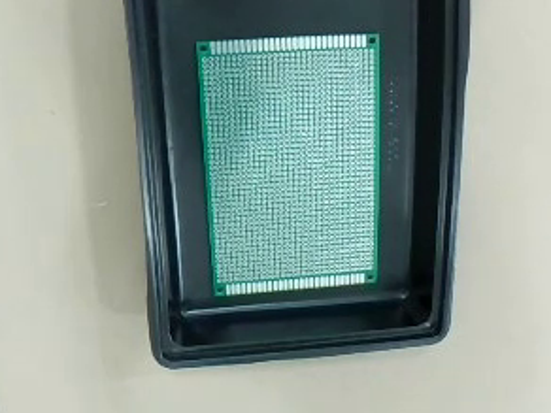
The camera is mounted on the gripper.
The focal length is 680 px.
distance camera to the flat BCB at 291,168 - 30 cm
the surface at 236,197 depth from viewpoint - 31 cm
the surface at 191,293 z distance from camera - 32 cm
est. distance the surface at 261,234 to the flat BCB at 291,168 - 3 cm
the surface at 234,315 distance to camera - 32 cm
the surface at 306,304 depth from viewpoint - 33 cm
dist the surface at 306,304 to the surface at 351,357 - 4 cm
camera range to the surface at 351,357 - 35 cm
